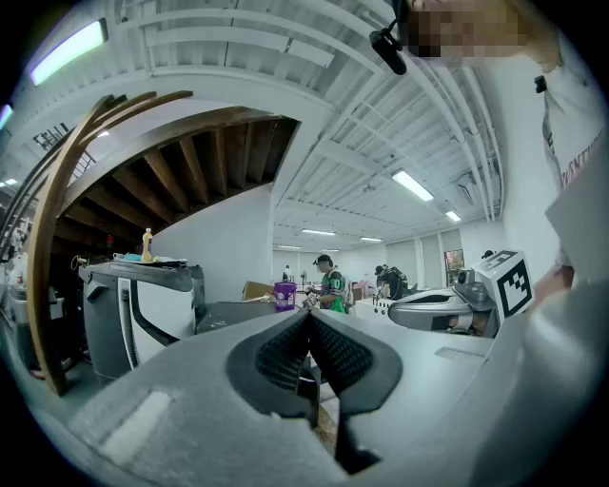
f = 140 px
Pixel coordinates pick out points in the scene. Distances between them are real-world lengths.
Measure point (349, 190) to point (433, 232), straight line.
4.03 m
Determine whether point (433, 232) or point (395, 182) is closer to the camera.
point (395, 182)
Tell me which of point (370, 210) and point (349, 190) is more distant from the lens.
point (370, 210)
Camera distance of point (336, 192)?
2.82 m
From the camera, how far is point (282, 283)?
0.97 m
